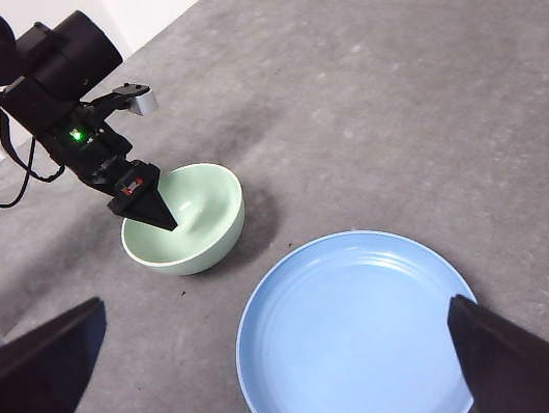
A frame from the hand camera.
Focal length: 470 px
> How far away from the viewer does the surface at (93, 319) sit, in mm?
117
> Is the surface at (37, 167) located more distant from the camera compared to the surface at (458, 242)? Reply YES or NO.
YES
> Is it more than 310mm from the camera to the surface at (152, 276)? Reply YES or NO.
YES
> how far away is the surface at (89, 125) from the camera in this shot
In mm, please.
424
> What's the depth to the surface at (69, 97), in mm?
409
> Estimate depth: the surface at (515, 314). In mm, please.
373
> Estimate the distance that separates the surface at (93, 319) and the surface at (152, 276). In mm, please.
407
